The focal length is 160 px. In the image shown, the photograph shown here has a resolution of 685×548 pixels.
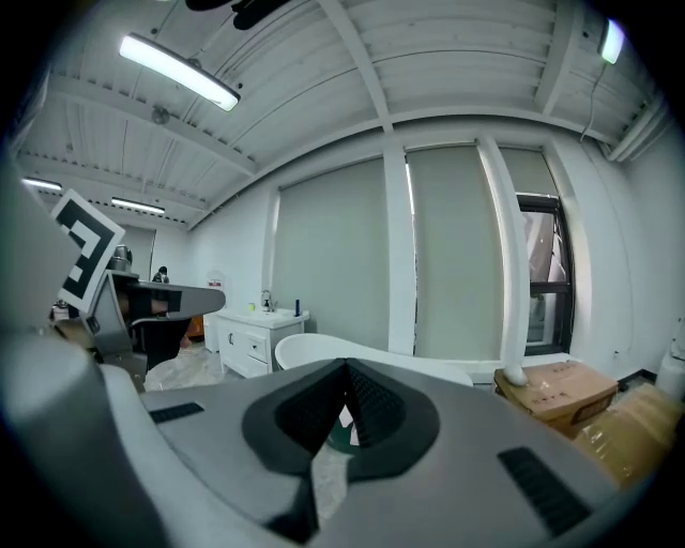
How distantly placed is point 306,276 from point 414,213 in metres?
1.353

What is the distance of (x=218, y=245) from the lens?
2.686 meters

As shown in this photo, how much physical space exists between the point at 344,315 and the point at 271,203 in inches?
73.59

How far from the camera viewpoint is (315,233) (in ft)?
6.148

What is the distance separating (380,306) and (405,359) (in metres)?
0.518

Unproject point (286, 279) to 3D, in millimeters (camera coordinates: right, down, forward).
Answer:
(-766, 1, 2019)

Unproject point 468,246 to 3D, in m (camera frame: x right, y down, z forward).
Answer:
(1.071, -0.290, 1.204)

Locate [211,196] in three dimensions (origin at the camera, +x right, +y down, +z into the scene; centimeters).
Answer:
(-281.5, -175.3, 259.8)

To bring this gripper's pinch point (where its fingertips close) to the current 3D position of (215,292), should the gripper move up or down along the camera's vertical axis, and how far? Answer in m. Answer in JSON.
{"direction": "up", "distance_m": 0.038}

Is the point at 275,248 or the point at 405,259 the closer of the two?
the point at 405,259

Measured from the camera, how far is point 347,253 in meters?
1.681

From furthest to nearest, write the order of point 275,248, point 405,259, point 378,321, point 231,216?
point 231,216 > point 275,248 > point 378,321 > point 405,259

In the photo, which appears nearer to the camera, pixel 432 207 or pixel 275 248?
pixel 432 207

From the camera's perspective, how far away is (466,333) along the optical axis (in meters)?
1.169

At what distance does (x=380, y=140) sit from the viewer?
1.393 meters

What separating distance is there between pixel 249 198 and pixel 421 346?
316.6 cm

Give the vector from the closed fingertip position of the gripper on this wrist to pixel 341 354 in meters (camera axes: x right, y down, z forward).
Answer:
(-0.026, 0.617, 1.264)

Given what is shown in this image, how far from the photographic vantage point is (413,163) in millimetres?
1432

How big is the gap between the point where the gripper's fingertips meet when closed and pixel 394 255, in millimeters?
1325

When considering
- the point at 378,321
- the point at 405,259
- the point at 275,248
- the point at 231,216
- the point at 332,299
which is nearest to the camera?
the point at 405,259

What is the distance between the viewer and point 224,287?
2396 mm

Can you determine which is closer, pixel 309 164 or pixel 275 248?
pixel 309 164

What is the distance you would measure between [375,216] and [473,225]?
94.2cm

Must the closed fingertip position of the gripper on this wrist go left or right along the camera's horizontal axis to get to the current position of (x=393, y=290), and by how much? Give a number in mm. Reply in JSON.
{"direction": "right", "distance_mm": 405}

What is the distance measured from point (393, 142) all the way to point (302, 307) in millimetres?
2117

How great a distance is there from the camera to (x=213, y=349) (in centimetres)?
205.1

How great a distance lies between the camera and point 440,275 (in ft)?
4.263
